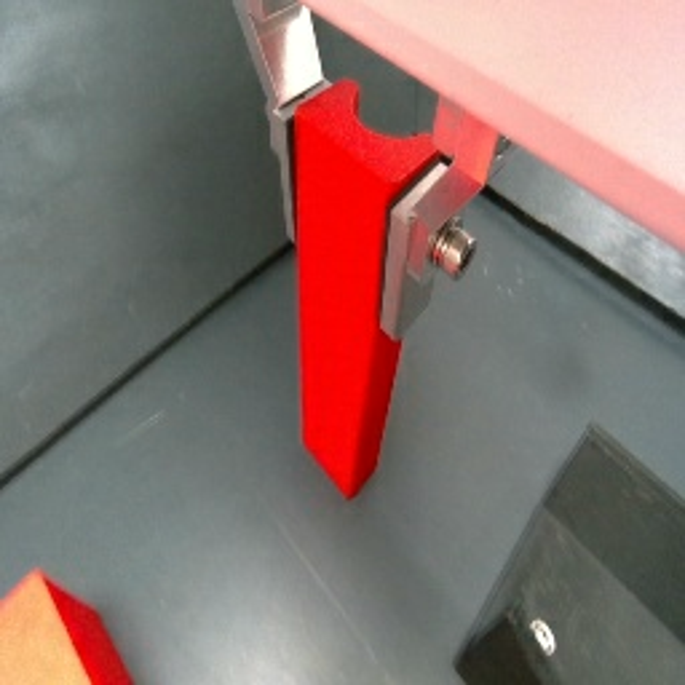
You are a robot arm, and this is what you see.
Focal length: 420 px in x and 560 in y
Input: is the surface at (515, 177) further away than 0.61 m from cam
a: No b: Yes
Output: a
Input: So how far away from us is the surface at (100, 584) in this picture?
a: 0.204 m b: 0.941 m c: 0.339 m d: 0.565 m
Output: a
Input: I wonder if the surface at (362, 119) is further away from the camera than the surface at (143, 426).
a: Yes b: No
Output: a
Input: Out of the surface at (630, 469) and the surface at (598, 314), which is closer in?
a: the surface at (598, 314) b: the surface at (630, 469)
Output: b
